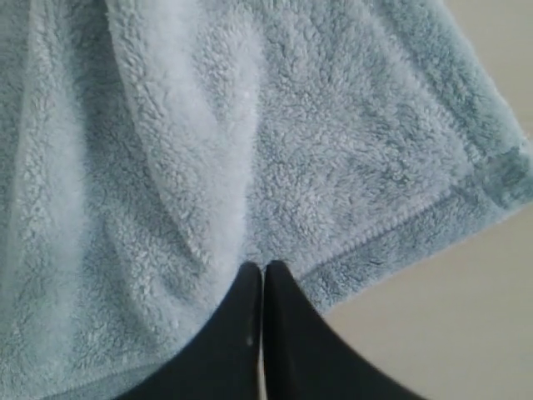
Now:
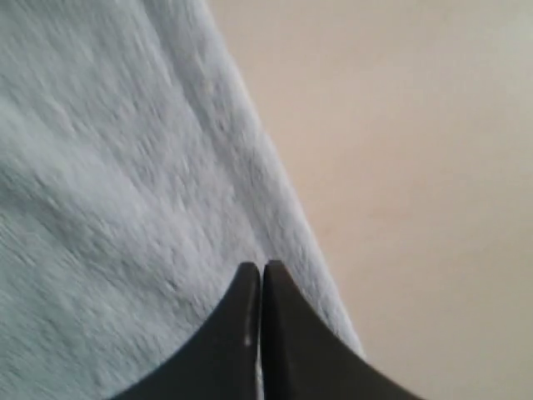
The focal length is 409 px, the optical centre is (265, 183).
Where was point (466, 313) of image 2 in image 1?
out of view
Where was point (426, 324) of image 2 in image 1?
out of view
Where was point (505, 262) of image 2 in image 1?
out of view
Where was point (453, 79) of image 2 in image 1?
out of view
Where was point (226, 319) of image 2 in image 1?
on the gripper
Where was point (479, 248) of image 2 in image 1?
out of view
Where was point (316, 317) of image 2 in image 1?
on the gripper
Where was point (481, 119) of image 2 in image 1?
out of view
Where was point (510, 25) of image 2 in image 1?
out of view
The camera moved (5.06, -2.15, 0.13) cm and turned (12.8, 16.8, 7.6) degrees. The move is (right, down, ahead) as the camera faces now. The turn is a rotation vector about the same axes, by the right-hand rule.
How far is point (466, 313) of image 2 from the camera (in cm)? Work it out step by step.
Same point in image 1: out of view, so can't triangulate
Depth by eye ≈ 18.8 cm
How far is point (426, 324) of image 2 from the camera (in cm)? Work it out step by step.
Same point in image 1: out of view, so can't triangulate
Depth by eye ≈ 18.5 cm
